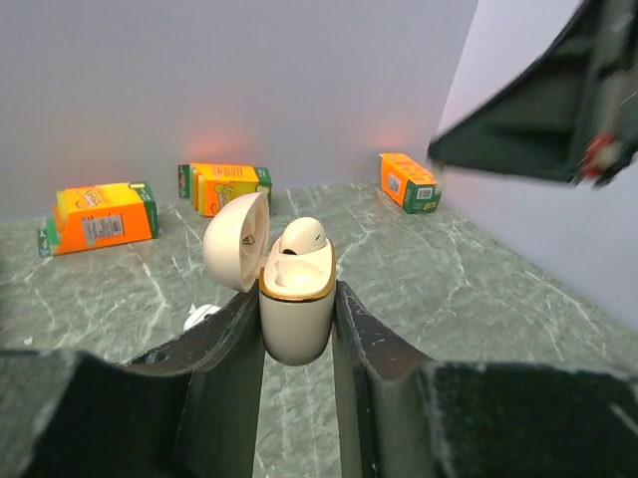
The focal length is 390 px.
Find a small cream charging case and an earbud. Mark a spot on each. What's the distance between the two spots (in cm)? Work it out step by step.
Small cream charging case: at (297, 284), depth ≈ 11.6 cm
Earbud: at (304, 234), depth ≈ 13.5 cm
Offset across the image ≈ 1.5 cm
Depth offset = 13.5 − 11.6 = 1.9 cm
Straight-line distance = √(offset across the image² + depth offset²) = √(1.5² + 1.9²) = 2.4 cm
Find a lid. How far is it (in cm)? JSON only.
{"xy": [235, 236], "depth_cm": 11.1}
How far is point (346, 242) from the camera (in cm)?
69.1
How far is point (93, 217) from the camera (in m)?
0.55
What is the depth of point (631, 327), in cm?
63.1
